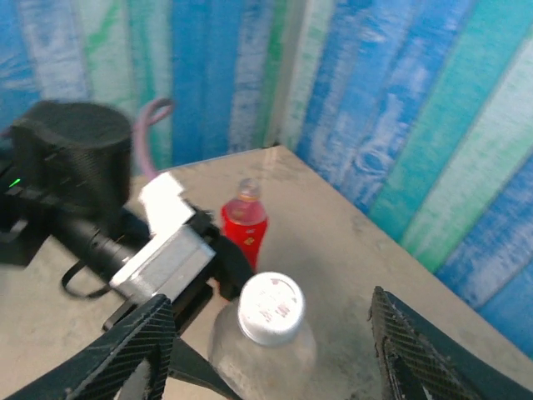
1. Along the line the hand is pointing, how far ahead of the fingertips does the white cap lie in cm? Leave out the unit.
3.7
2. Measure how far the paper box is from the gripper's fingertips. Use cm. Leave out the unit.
Not in view.
